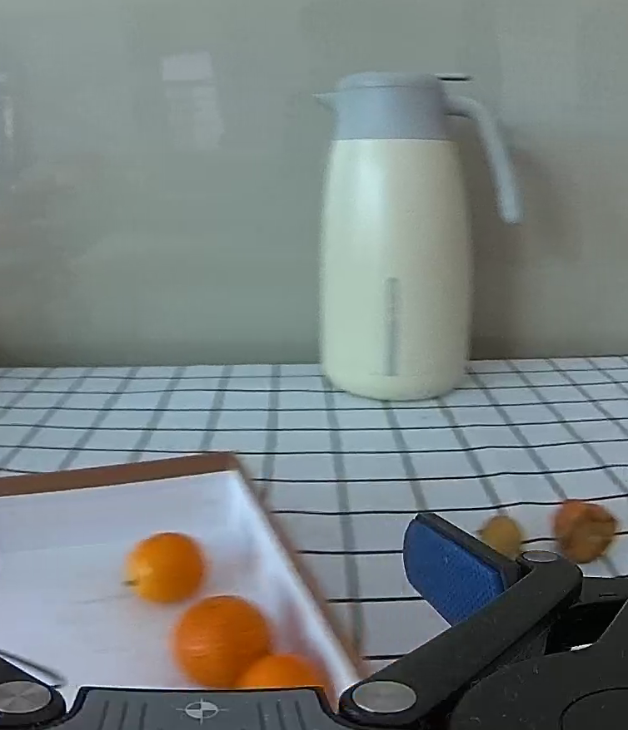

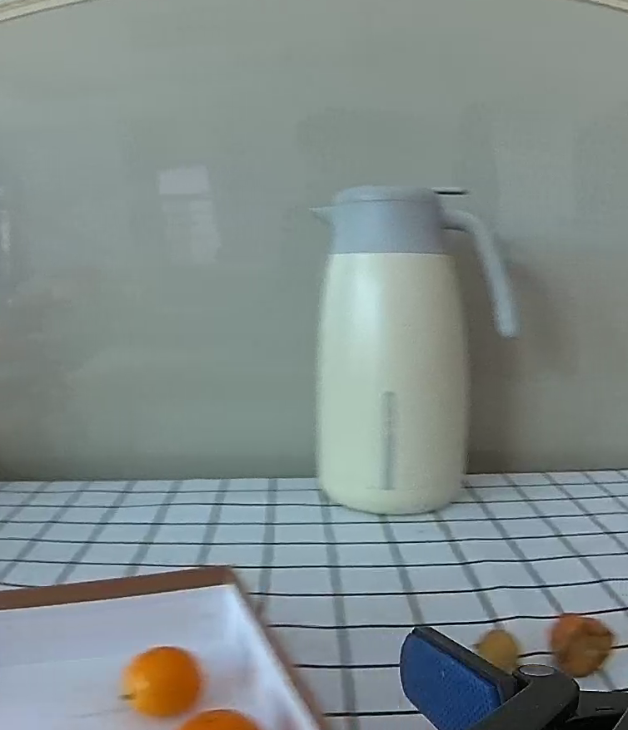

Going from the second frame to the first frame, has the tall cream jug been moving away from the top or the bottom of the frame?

the bottom

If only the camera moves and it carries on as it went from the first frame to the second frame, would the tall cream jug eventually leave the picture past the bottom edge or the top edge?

the bottom edge

